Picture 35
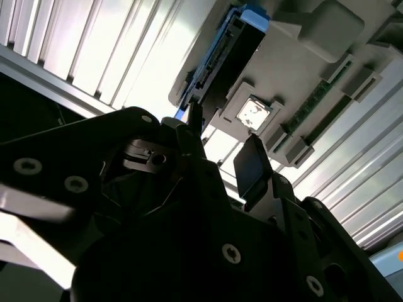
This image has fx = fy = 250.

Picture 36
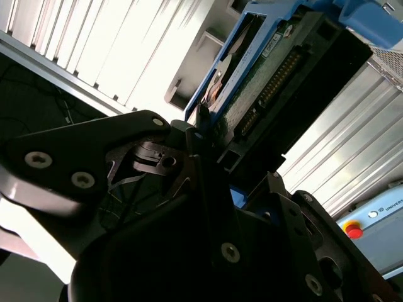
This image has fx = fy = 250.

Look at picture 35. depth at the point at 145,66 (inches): 12.4
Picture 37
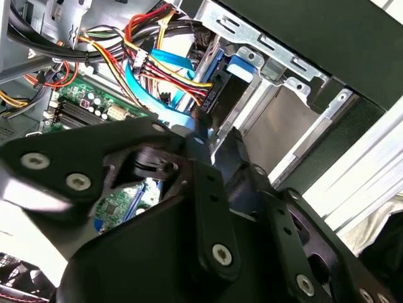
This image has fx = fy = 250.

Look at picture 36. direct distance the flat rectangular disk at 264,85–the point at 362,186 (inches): 20.2
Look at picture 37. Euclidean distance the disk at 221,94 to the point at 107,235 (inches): 4.9
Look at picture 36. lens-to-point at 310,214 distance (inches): 4.6
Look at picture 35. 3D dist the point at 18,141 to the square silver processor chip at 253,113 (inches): 11.0
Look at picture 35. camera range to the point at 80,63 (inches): 12.5
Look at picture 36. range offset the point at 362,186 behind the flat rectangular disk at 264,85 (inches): 15.6
